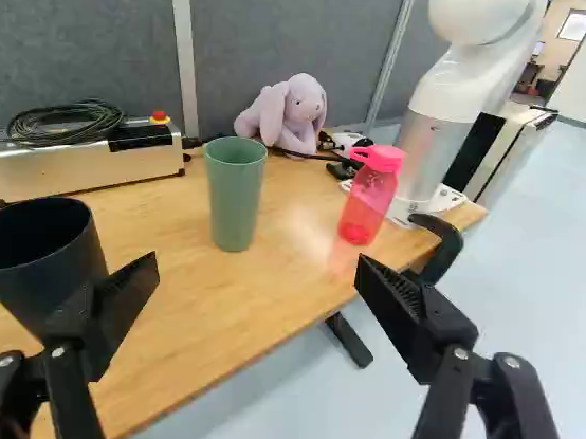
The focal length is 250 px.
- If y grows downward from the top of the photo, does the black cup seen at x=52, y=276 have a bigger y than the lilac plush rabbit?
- yes
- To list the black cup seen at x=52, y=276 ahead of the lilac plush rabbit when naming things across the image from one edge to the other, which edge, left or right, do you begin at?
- left
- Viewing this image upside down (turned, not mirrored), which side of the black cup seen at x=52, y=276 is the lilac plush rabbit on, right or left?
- left
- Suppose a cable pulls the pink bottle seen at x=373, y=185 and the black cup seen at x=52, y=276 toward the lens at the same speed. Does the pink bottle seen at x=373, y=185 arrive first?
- no
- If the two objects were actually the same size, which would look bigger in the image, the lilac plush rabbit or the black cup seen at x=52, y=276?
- the black cup
